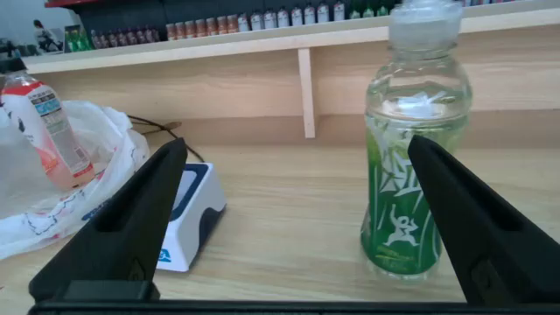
depth reading for the green bottle at (399,205):
210 millimetres
Euclidean pixel (252,214)–the green bottle at (399,205):
205 millimetres
est. distance pixel (429,38) to pixel (528,80):
445 millimetres
pixel (528,80) range from camera:
467 millimetres
pixel (534,66) distance from viewpoint:
454 millimetres
pixel (429,38) observed depth:
165 millimetres
pixel (252,214) z-depth:
370 millimetres
